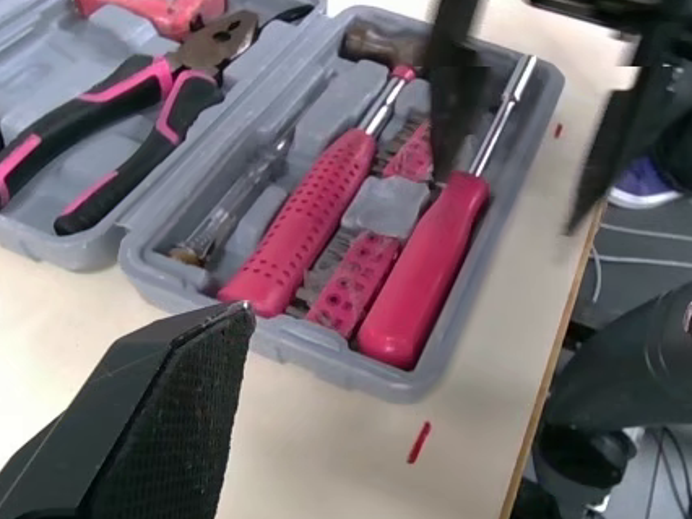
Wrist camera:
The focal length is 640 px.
How far back from the lens is pixel (109, 510) (mm)? Leave out the unit.
61

Estimate the distance that separates pixel (642, 343) and pixel (260, 156). Report lengths in mm. Leave out the unit.
332

For this image, determine the depth of pixel (465, 308). Report lengths in mm. Leave out the unit.
234

